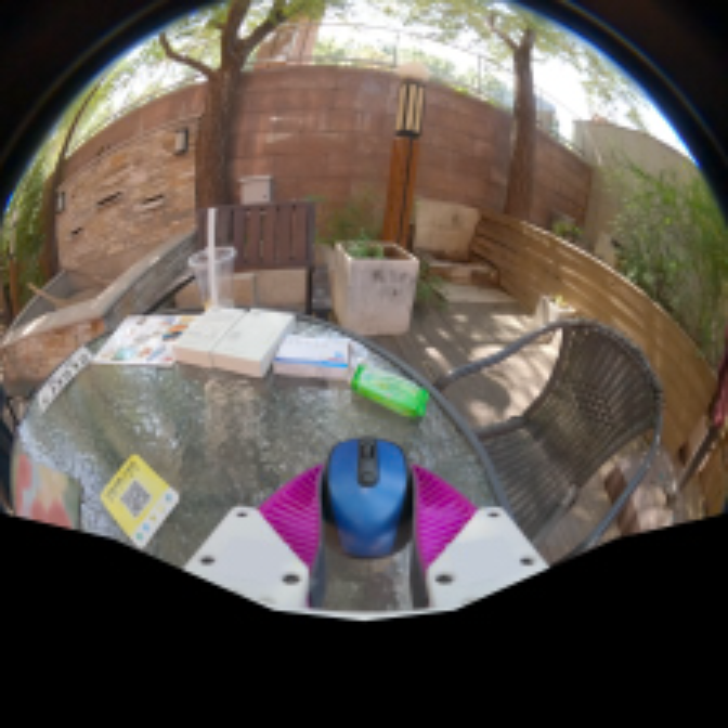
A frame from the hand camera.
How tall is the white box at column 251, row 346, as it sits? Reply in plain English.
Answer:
In this pose, the height of the white box at column 251, row 346 is 2.8 cm.
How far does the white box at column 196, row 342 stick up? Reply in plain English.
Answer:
As it sits, the white box at column 196, row 342 is 2.9 cm tall.
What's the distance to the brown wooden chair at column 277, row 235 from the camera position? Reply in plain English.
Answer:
Seen from the camera, the brown wooden chair at column 277, row 235 lies at a depth of 95.9 cm.
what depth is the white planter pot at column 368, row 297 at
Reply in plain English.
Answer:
The camera's distance to the white planter pot at column 368, row 297 comes out to 161.6 cm.
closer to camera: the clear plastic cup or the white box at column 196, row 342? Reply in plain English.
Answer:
Checking the clear plastic cup against the white box at column 196, row 342, the one with less depth is the white box.
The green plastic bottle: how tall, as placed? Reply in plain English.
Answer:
In this pose, the height of the green plastic bottle is 2.1 cm.
